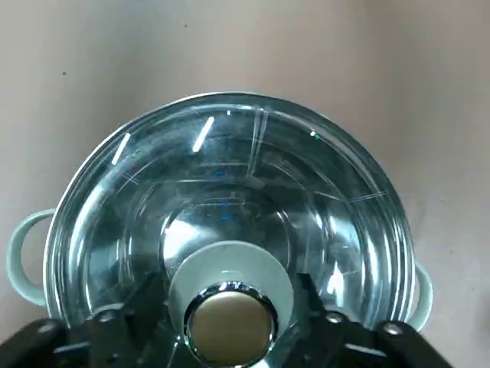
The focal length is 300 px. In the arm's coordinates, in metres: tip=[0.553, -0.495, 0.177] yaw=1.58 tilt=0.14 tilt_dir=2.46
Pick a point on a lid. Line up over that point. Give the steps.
Lid: at (254, 169)
Where the gripper would land: (230, 284)
Error right in the image ~ 0.018 m
Error up in the image ~ 0.064 m
Image right, in the arm's axes = (cos(yaw), sin(yaw)) = (cos(1.58), sin(1.58)) = (-0.009, 1.000)
Image up, in the arm's axes = (-sin(yaw), cos(yaw)) = (-1.000, -0.009)
Move = error right * image right + error up * image up = 0.018 * (-0.009, 1.000) + 0.064 * (-1.000, -0.009) = (-0.064, 0.017) m
Target = tip + move = (0.553, -0.495) + (-0.064, 0.017) = (0.489, -0.478) m
Distance to move = sqrt((-0.064)**2 + 0.017**2) = 0.066 m
Lined up before moving (within 0.02 m)? 0.066 >= 0.02, so no
